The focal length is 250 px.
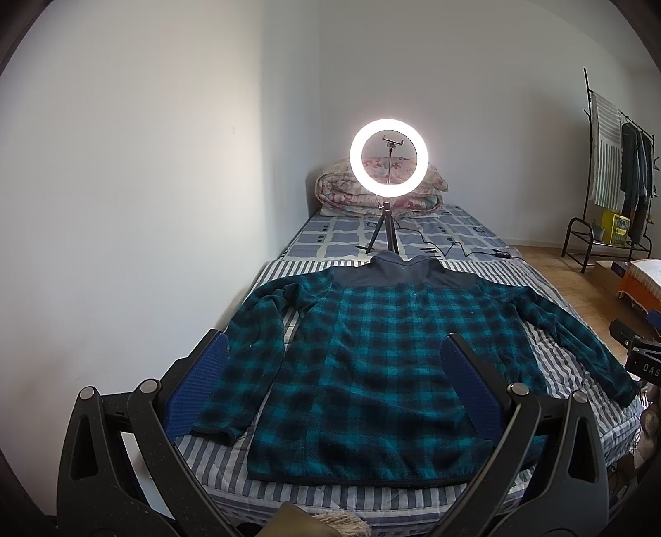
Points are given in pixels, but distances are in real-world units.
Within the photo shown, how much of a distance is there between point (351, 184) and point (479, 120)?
4.215 ft

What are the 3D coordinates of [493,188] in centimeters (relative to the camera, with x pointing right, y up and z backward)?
(137.1, 66.1, -178.4)

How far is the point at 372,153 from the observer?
65.32 inches

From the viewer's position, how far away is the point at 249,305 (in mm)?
622

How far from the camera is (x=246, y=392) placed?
399 millimetres

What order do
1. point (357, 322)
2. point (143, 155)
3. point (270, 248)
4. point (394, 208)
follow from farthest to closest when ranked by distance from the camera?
point (394, 208) > point (270, 248) > point (357, 322) > point (143, 155)

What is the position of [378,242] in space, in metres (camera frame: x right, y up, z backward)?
(0.200, 0.106, -1.066)

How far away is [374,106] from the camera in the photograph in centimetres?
167.6

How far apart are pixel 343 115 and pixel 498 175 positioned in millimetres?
1363

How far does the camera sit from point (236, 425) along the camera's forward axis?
1.091 feet

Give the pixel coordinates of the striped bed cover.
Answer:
[413, 494]

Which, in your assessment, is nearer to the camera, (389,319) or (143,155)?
(143,155)

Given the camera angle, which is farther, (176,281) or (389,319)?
(389,319)

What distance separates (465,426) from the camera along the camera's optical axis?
297 mm

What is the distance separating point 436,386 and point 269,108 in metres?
1.014

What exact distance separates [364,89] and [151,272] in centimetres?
195.6

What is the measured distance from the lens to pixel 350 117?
68.15 inches

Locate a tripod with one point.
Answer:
(388, 157)

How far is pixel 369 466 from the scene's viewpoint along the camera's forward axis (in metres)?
0.265
